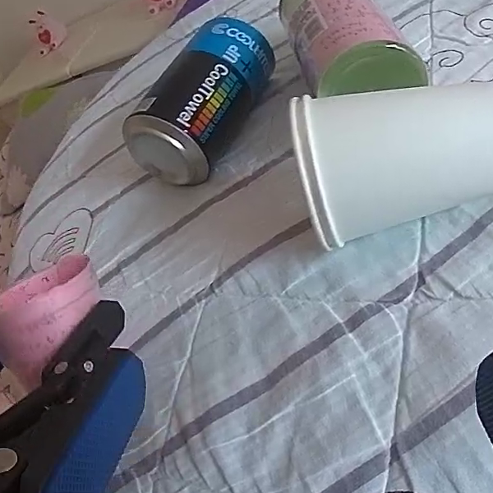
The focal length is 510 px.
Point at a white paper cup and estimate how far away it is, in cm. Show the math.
Position in the image: (392, 157)
Edges: (390, 90), (421, 216)
Size in pixels = √((421 - 390)² + (216 - 90)²) = 130 px
Real size ≈ 5.7 cm
Depth = focal length · real size / size in pixels = 510 · 5.7 / 130 = 22.4 cm
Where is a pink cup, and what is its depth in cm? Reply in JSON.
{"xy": [31, 316], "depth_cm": 20.5}
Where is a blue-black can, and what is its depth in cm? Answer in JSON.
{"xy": [200, 101], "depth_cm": 30.1}
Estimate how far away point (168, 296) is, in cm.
27.3
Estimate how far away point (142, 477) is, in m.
0.21
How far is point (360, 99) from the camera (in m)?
0.22
